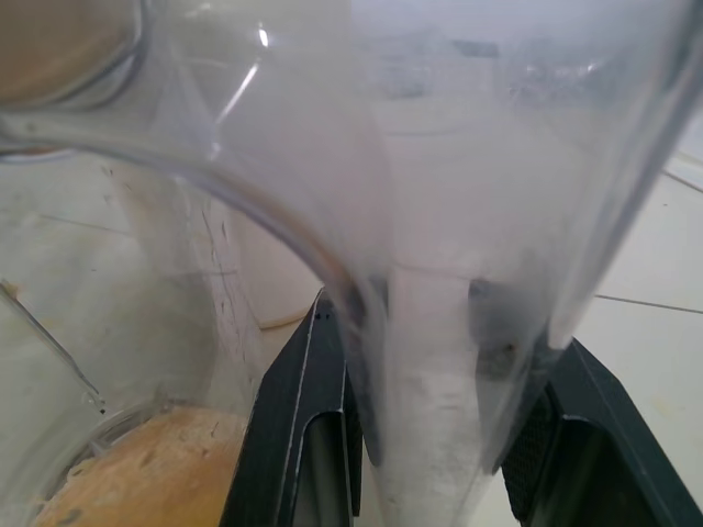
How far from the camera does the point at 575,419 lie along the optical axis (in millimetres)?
61

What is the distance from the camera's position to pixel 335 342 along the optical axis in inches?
2.80

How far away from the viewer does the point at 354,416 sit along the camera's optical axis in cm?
6.5

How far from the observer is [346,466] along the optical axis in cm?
6.7

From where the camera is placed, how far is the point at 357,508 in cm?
7.3

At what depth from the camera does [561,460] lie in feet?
0.208

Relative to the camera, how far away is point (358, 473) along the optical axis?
0.232ft

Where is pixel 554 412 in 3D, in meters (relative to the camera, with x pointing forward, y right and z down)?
(0.063, 0.030, 0.022)

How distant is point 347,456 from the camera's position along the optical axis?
0.215 ft

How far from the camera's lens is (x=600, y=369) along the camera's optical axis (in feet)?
0.228
